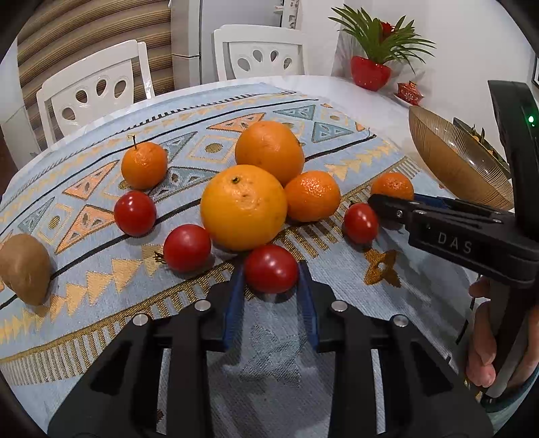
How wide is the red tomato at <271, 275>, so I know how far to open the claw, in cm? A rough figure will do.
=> Approximately 3 cm
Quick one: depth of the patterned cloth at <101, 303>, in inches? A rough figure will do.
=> Approximately 4 in
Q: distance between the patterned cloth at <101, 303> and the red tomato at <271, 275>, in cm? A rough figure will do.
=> Approximately 12 cm
